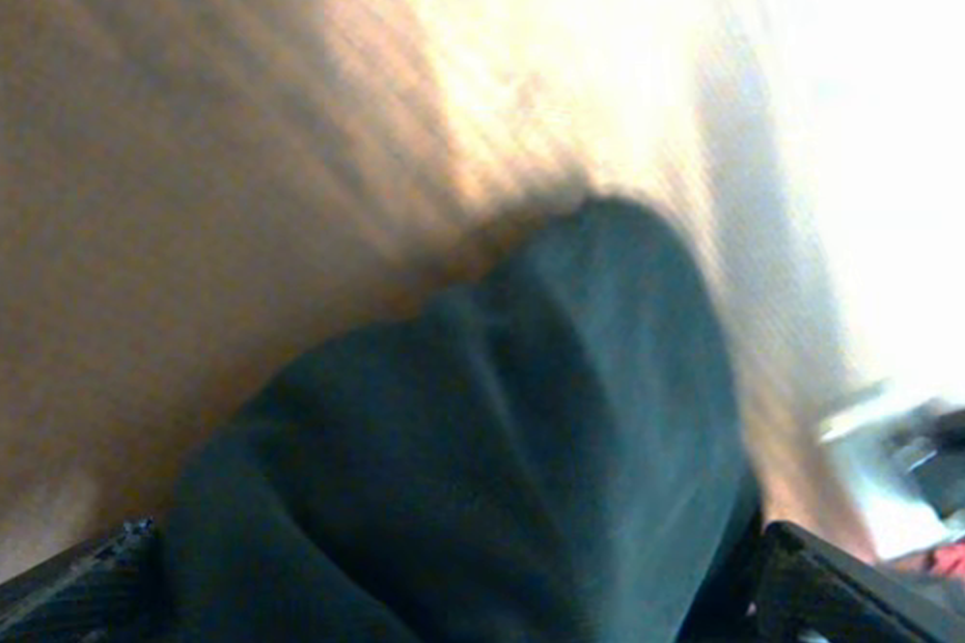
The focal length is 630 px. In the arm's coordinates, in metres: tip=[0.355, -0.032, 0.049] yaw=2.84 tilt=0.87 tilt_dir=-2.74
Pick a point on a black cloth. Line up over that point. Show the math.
Black cloth: at (506, 487)
Where the gripper would land: (381, 530)
Error right in the image ≈ 0.022 m
Error up in the image ≈ 0.007 m
Image right, in the arm's axes = (cos(yaw), sin(yaw)) = (cos(2.84), sin(2.84)) = (-0.955, 0.297)
Image up, in the arm's axes = (-sin(yaw), cos(yaw)) = (-0.297, -0.955)
Move = error right × image right + error up × image up = 0.022 × (-0.955, 0.297) + 0.007 × (-0.297, -0.955) = (-0.023, 0.000) m
Goal = tip + move = (0.355, -0.032) + (-0.023, 0.000) = (0.332, -0.032) m
Length of the move = √((-0.023)² + 0.000²) = 0.023 m
Already lined up (within 0.02 m)? 0.023 ≥ 0.02, so no
